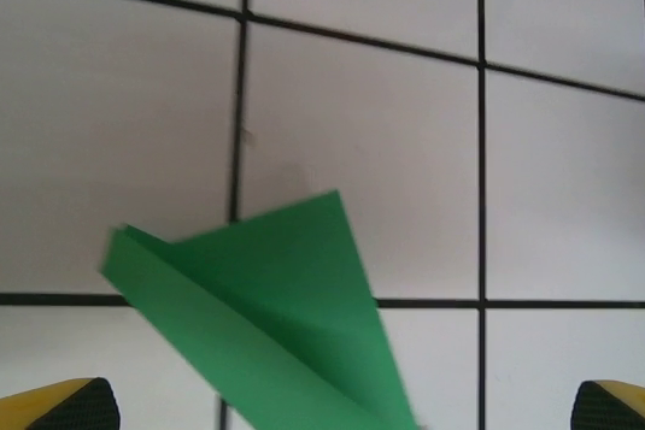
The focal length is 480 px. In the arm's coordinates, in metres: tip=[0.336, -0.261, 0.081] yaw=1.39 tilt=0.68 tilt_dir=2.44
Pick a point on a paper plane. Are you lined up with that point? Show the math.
Paper plane: at (298, 335)
Where the gripper would land if it went straight down: (268, 354)
Offset right in the picture ≈ 0.010 m
Offset up in the picture ≈ 0.006 m
Picture right, in the arm's axes = (cos(yaw), sin(yaw)) = (cos(1.39), sin(1.39)) = (0.180, 0.984)
Picture up, in the arm's axes = (-sin(yaw), cos(yaw)) = (-0.984, 0.180)
Move = offset right · picture right + offset up · picture up = 0.010 · (0.180, 0.984) + 0.006 · (-0.984, 0.180) = (-0.004, 0.011) m
Target = tip + move = (0.336, -0.261) + (-0.004, 0.011) = (0.332, -0.250) m
Length of the move = √((-0.004)² + 0.011²) = 0.012 m
Lined up (within 0.02 m)? 0.012 < 0.02, so yes
